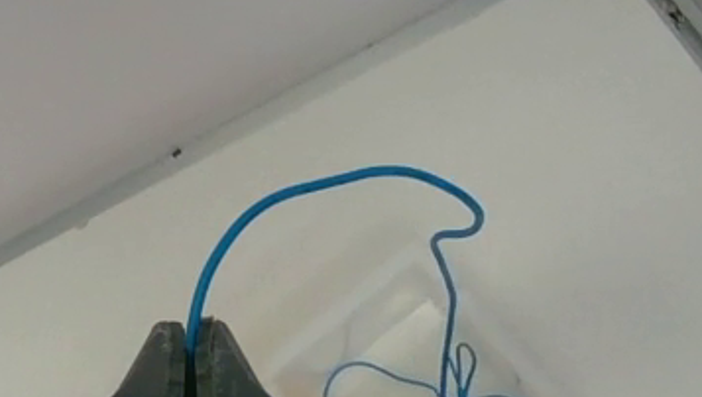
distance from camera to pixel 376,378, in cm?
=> 52.2 centimetres
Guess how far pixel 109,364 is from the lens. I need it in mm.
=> 563 millimetres
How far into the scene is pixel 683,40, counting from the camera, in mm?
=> 600 millimetres
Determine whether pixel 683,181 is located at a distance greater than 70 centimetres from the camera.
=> No
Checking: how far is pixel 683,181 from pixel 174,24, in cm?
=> 31.2 centimetres
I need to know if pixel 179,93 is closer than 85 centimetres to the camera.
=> Yes
